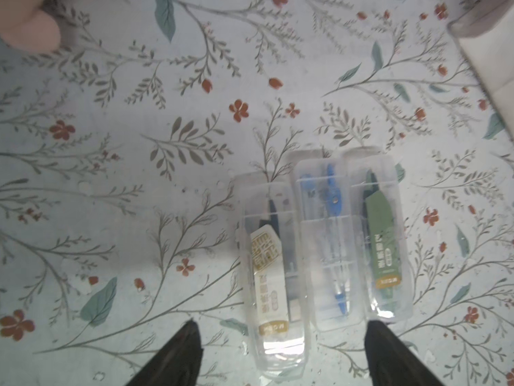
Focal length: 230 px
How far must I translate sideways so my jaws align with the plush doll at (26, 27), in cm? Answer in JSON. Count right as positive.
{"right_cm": -16.8}
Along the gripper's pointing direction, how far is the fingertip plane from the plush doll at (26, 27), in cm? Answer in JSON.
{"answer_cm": 11.6}
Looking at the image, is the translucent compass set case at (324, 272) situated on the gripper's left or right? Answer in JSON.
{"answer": "right"}
